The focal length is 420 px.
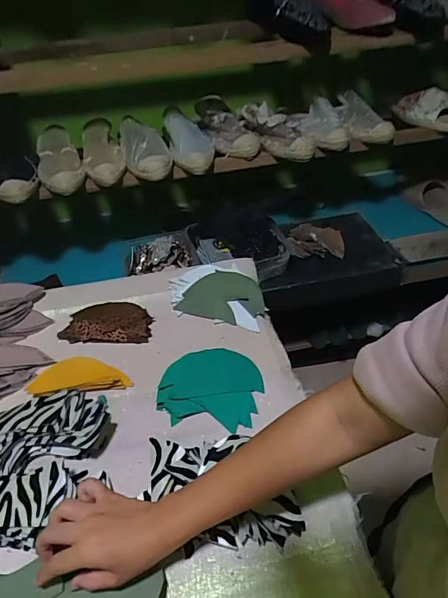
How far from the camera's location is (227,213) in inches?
46.30

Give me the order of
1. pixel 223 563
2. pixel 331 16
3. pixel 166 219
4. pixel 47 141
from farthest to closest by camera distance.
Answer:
pixel 166 219
pixel 47 141
pixel 331 16
pixel 223 563

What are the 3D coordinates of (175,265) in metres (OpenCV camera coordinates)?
(-0.105, -0.072, 0.904)

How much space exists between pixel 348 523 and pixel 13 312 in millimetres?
563

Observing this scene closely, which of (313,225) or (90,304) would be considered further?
(313,225)

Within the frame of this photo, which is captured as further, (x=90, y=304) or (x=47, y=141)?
(x=47, y=141)

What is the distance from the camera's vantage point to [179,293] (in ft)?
2.313

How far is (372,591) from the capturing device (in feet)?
1.387

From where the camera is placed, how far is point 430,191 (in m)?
1.121

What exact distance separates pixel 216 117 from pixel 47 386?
1.880 feet

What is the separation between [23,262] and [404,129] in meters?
0.881

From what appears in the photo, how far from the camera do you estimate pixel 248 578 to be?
435 mm

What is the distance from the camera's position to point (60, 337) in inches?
26.01

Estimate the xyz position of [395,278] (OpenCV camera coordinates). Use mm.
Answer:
(389, -47, 951)

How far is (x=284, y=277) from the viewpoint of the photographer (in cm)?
88.9

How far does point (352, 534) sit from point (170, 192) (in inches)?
34.12

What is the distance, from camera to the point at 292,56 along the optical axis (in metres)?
0.710

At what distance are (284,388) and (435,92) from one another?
2.316ft

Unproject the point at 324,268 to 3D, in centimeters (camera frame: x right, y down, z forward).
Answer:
(22.0, -6.7, 92.2)

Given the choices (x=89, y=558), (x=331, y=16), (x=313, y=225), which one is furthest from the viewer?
(x=313, y=225)

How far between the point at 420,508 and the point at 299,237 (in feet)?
2.185

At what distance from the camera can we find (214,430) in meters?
0.558
